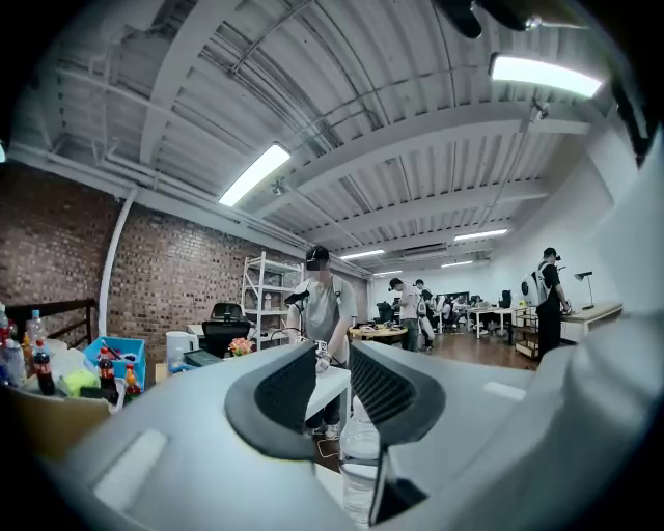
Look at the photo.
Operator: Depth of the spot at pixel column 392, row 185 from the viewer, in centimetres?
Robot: 226.4 cm from the camera.
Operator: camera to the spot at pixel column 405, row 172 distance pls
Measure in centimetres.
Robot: 196.5 cm, roughly.
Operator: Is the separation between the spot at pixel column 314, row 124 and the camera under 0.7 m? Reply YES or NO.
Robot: NO
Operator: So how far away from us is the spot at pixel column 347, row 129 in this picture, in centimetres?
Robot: Its depth is about 139.3 cm.
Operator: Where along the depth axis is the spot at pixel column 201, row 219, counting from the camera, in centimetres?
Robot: Somewhere near 210.6 cm.
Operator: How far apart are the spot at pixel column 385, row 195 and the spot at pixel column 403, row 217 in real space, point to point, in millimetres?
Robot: It's about 534 mm.
